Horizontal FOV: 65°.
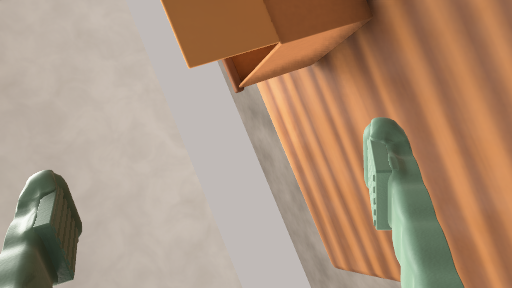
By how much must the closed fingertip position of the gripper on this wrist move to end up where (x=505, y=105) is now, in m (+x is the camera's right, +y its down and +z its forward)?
(0.191, -0.041, 0.106)

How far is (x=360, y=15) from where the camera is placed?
1.166ft

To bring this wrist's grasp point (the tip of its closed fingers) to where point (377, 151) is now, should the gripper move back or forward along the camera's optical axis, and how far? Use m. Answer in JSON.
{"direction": "back", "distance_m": 0.027}

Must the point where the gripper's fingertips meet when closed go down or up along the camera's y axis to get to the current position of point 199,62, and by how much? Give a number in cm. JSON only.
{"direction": "up", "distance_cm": 7.4}

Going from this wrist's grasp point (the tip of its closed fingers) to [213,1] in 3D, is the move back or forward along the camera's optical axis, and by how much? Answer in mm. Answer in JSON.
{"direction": "forward", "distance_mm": 132}

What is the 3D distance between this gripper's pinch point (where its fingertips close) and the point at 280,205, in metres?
2.766

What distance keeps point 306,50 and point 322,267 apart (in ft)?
8.071

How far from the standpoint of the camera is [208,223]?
191.49 inches

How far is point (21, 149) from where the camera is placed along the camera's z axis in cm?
433.3

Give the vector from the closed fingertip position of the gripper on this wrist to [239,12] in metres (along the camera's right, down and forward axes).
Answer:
(0.003, -0.117, 0.138)

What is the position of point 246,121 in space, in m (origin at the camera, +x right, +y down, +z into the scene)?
(-0.069, -0.164, 2.914)

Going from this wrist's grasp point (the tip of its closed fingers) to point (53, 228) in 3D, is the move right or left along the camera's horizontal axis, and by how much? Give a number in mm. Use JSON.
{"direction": "left", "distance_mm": 53}

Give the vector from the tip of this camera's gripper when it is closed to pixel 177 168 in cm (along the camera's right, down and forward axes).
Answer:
(-93.7, 28.4, 468.2)

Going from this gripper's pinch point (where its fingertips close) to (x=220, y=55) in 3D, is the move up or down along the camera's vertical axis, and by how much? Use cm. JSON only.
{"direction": "up", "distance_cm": 8.0}

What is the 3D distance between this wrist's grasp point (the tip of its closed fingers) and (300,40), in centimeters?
19.6

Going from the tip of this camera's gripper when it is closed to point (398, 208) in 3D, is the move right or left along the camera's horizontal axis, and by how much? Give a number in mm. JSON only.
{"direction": "right", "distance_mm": 59}

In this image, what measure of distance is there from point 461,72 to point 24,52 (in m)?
5.136

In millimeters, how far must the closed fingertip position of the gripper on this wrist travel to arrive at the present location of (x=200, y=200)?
4800

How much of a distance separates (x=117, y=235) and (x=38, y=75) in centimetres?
201.5

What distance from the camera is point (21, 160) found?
14.153ft
